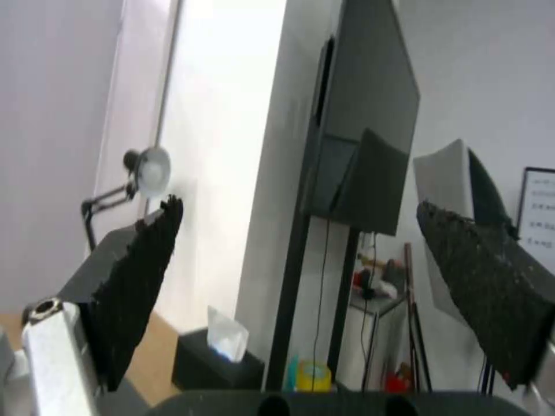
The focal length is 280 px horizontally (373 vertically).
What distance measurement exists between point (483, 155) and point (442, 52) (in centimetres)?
86.6

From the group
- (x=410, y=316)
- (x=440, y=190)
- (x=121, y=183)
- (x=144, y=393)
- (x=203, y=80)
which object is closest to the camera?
(x=144, y=393)

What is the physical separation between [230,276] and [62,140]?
923 millimetres

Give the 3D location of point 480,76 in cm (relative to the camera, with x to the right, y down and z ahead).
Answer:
(186.6, -91.0, 255.5)

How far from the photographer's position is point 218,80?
0.977 meters

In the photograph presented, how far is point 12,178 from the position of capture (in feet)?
3.512

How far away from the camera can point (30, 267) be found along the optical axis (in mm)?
1151

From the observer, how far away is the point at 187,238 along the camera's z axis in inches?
39.37

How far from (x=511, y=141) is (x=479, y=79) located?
0.513m

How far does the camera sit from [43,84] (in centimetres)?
111.1

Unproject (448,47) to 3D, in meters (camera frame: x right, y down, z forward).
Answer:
(1.674, -1.178, 2.713)

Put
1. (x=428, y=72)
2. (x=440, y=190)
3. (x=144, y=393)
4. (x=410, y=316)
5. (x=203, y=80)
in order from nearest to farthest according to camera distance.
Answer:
1. (x=144, y=393)
2. (x=203, y=80)
3. (x=440, y=190)
4. (x=410, y=316)
5. (x=428, y=72)

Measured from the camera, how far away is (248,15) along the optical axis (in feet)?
3.025

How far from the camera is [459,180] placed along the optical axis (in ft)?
4.235

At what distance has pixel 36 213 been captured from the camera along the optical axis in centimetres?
114.6

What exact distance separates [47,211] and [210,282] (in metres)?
0.820

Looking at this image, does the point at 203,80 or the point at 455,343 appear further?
the point at 455,343

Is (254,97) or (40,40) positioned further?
(40,40)

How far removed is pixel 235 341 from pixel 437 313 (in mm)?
2584

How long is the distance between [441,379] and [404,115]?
2244mm

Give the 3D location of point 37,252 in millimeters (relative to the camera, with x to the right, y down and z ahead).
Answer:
(-1010, 142, 1164)

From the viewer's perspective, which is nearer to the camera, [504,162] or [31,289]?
[31,289]

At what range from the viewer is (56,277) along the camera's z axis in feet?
4.057
